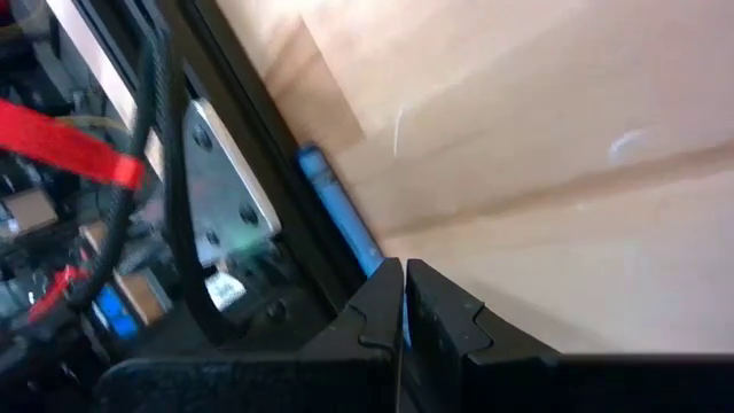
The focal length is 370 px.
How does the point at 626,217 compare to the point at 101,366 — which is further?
the point at 101,366

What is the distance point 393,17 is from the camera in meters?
0.09

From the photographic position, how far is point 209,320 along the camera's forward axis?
0.11 m

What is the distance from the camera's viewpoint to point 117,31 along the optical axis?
0.16m

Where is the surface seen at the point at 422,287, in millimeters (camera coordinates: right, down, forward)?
(12, 18, 85)

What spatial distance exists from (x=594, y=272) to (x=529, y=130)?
0.04 metres

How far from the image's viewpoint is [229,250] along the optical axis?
0.16 metres

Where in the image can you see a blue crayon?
[374,263]

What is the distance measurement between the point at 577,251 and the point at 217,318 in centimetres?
10.3

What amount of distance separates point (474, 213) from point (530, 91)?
0.114 ft

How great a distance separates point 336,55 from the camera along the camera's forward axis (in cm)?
10.4

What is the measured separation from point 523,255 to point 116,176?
13.4 cm

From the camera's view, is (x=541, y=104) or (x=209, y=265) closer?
(x=541, y=104)

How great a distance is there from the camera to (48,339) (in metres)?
0.10

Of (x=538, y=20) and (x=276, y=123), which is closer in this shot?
(x=538, y=20)

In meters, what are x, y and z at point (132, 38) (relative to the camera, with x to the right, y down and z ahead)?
(-0.102, -0.074, 0.158)

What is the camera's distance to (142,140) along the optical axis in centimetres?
13.3

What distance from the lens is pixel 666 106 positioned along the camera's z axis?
0.06 meters
